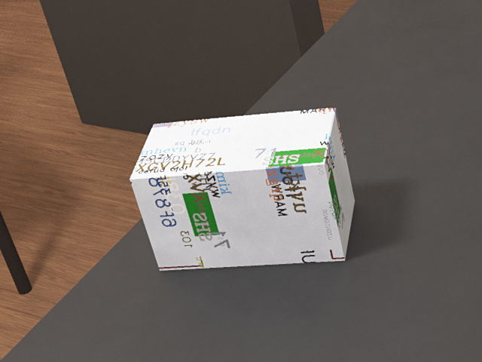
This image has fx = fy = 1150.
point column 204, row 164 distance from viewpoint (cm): 70.5
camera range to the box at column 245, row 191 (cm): 69.9
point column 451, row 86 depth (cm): 86.1
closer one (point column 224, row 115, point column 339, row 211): point column 339, row 211
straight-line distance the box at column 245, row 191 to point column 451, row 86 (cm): 23.7
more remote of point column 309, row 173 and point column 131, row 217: point column 131, row 217
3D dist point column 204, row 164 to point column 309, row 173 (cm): 6.7
